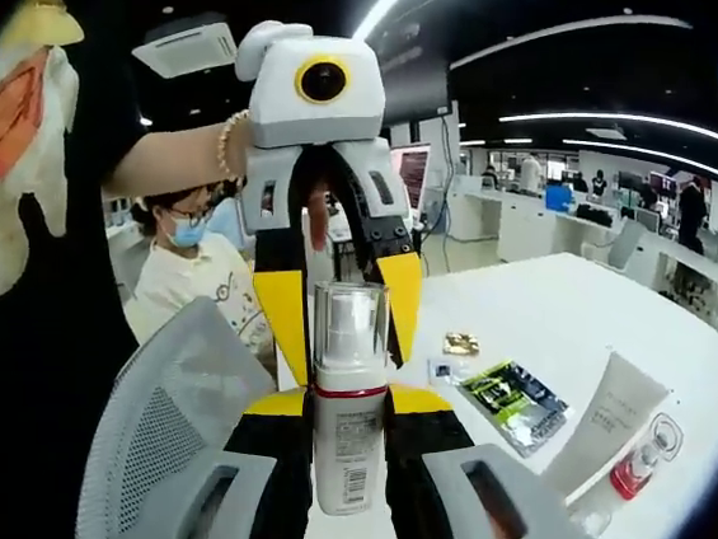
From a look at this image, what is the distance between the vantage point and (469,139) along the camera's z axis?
4733mm

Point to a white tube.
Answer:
[608, 425]

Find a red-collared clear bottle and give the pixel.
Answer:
[639,462]

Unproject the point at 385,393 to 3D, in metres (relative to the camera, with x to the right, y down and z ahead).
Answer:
(0.011, 0.048, 0.096)

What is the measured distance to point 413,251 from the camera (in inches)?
4.91

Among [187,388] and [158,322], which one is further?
[158,322]

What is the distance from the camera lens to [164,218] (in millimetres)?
554

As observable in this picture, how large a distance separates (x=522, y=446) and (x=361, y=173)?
34.5cm

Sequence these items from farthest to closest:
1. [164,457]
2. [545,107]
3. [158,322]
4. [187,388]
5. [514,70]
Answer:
[545,107], [514,70], [158,322], [187,388], [164,457]

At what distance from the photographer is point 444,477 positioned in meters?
0.049

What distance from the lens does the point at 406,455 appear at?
0.062 metres

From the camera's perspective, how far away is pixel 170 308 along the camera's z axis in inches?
21.74

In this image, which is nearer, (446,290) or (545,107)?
(446,290)

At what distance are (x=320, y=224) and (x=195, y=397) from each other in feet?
0.715

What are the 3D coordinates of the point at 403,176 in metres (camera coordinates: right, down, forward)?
(0.144, -0.299, 0.818)

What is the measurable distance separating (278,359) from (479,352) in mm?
349

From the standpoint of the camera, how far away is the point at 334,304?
9.5cm

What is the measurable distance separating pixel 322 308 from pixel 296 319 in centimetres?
1.3

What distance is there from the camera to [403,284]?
0.117 meters

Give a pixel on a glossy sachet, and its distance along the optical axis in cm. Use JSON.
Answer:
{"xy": [512, 403], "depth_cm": 29.6}
